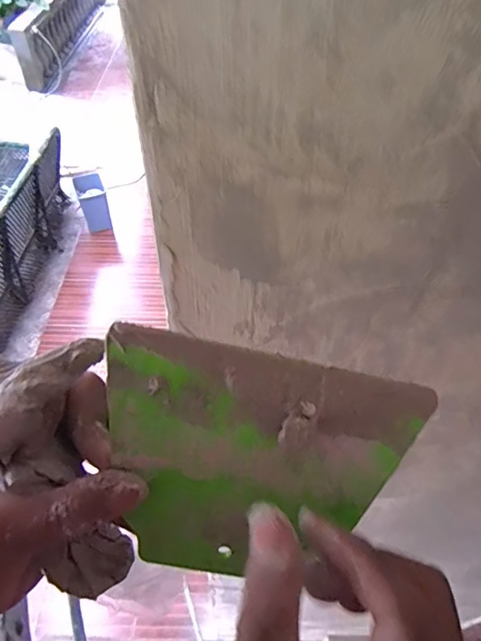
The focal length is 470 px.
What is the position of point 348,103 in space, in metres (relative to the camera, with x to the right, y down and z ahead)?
(0.053, -0.106, 0.229)

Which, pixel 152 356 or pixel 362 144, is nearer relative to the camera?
pixel 152 356

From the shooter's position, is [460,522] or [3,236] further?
[3,236]

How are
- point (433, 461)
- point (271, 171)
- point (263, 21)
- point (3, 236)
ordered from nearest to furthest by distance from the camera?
1. point (263, 21)
2. point (271, 171)
3. point (433, 461)
4. point (3, 236)

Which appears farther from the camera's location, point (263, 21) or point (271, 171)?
point (271, 171)

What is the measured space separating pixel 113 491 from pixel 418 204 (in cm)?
22.5

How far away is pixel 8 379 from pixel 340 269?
0.218m

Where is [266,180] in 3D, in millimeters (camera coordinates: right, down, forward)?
(15, -79, 264)

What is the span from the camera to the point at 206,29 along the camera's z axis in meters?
0.204

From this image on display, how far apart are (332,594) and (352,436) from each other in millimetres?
63

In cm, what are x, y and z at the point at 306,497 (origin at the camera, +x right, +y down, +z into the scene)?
(2.8, 7.4, 19.5)

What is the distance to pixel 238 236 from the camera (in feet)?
0.968

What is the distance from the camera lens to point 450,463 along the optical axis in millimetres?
556

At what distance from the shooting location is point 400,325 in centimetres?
36.3

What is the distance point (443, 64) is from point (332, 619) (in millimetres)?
243

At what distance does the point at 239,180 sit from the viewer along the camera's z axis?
0.864 feet

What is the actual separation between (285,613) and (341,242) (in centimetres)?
21.4

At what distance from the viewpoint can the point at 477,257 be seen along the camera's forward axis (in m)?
0.307

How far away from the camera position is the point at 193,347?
0.171m

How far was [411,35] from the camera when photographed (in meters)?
0.206

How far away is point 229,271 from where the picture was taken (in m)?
0.317

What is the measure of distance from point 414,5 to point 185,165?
0.127m

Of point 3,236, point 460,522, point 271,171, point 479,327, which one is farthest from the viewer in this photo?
point 3,236
